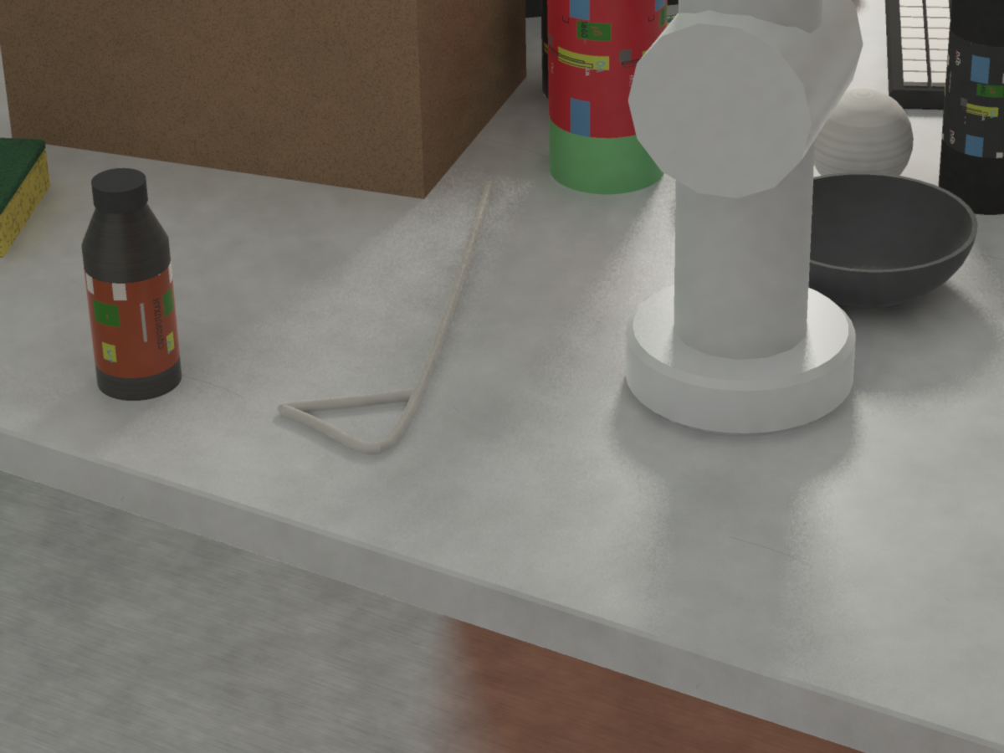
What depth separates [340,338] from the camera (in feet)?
5.089

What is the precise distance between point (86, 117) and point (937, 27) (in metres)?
0.604

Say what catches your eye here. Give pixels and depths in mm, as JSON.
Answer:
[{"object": "bottle", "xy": [130, 290], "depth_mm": 1459}, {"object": "bowl", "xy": [885, 238], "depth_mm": 1624}]

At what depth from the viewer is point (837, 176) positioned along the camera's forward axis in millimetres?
1626

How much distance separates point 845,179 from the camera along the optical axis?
1627 mm

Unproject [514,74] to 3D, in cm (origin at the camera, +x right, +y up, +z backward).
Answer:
(0.8, 21.0, -183.8)

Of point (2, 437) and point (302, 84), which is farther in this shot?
point (302, 84)

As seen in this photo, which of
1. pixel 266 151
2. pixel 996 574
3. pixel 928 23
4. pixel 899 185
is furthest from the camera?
pixel 928 23

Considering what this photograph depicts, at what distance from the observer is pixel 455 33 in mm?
1711

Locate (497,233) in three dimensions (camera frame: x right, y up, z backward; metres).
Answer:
(-0.003, 0.090, -1.661)

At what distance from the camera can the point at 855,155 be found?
1.658 metres

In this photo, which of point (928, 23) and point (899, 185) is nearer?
point (899, 185)

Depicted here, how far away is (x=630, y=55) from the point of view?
1657 millimetres

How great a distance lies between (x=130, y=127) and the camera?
1.756 m

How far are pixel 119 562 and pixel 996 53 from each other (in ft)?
4.846

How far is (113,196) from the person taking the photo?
4.721 ft

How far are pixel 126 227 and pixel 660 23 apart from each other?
400mm

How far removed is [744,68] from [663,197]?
357mm
